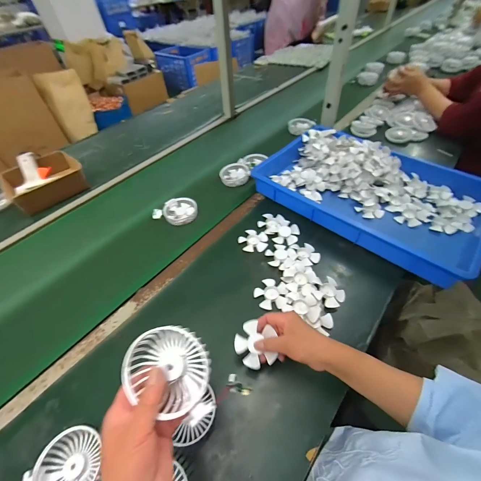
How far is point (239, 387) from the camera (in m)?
0.29
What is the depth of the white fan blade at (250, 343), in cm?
42.9
